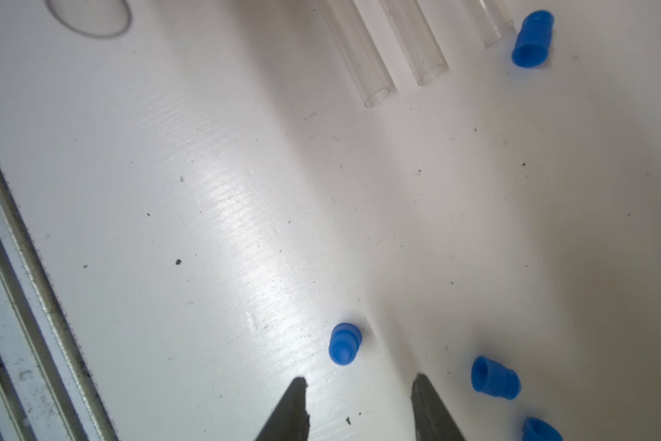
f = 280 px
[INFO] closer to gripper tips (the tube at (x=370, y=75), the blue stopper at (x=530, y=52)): the tube
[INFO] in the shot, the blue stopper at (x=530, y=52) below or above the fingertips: above
